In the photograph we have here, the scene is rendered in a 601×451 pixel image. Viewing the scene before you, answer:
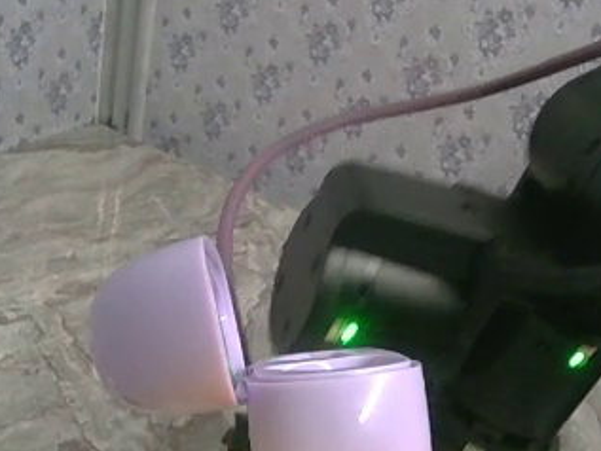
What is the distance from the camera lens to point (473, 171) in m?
0.775

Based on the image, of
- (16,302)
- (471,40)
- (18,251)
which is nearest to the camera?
(16,302)

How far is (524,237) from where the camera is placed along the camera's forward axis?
0.703ft

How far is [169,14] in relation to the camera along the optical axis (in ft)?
2.945

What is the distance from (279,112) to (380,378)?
0.808 m

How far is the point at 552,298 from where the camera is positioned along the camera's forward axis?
211 millimetres

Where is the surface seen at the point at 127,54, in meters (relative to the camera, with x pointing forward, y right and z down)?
(0.921, -0.211, -0.210)

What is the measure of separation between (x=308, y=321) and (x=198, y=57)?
727 millimetres

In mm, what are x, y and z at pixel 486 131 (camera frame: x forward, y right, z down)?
(755, 190, -95)

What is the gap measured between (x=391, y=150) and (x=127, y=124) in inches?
14.01

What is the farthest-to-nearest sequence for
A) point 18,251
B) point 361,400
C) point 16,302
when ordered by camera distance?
point 18,251 → point 16,302 → point 361,400

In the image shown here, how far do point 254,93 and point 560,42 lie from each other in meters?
0.350

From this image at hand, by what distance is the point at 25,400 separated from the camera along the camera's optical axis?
0.483 m

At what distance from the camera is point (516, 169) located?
752 millimetres

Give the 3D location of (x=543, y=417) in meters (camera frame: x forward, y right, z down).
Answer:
(0.234, 0.078, 0.061)

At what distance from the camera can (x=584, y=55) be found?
0.814ft

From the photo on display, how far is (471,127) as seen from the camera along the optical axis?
0.762 metres

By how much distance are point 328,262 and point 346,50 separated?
624mm

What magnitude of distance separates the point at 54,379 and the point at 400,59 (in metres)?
0.477

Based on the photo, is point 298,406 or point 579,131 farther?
point 579,131

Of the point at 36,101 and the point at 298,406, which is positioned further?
the point at 36,101

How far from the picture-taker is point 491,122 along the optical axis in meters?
0.750

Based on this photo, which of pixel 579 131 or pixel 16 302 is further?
pixel 16 302
